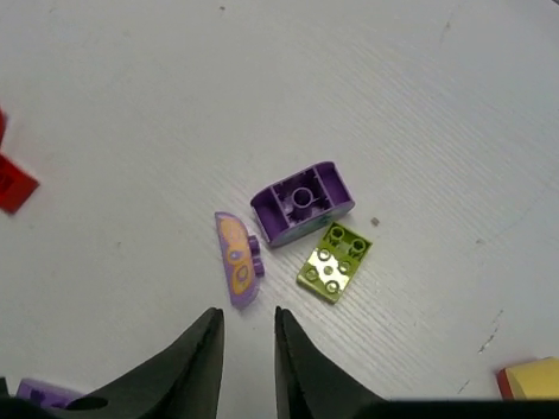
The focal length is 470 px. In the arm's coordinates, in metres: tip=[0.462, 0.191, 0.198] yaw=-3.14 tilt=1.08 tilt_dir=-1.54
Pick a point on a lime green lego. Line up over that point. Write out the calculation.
Lime green lego: at (332, 264)
Where the gripper would land: (273, 341)
Error right in the picture ~ 0.040 m
Error up in the picture ~ 0.051 m
Picture right, in the arm's axes = (cos(yaw), sin(yaw)) = (cos(-3.14), sin(-3.14)) = (-1.000, -0.002)
Picture up, in the arm's axes = (-sin(yaw), cos(yaw)) = (0.002, -1.000)
Move = error right * picture right + error up * picture up = 0.040 * (-1.000, -0.002) + 0.051 * (0.002, -1.000) = (-0.040, -0.051) m
Target = tip + move = (0.462, 0.191) + (-0.040, -0.051) = (0.422, 0.140) m
Distance to move = sqrt((-0.040)**2 + (-0.051)**2) = 0.065 m
Already lined up (within 0.02 m)? 0.065 >= 0.02, so no
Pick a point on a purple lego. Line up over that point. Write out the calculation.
Purple lego: at (311, 198)
Where the gripper would land: (273, 341)
Error right in the picture ~ 0.025 m
Error up in the picture ~ 0.088 m
Picture right, in the arm's axes = (cos(yaw), sin(yaw)) = (cos(-3.14), sin(-3.14)) = (-1.000, -0.002)
Picture up, in the arm's axes = (-sin(yaw), cos(yaw)) = (0.002, -1.000)
Move = error right * picture right + error up * picture up = 0.025 * (-1.000, -0.002) + 0.088 * (0.002, -1.000) = (-0.025, -0.088) m
Target = tip + move = (0.462, 0.191) + (-0.025, -0.088) = (0.437, 0.103) m
Distance to move = sqrt((-0.025)**2 + (-0.088)**2) = 0.091 m
Already lined up (within 0.02 m)? 0.091 >= 0.02, so no
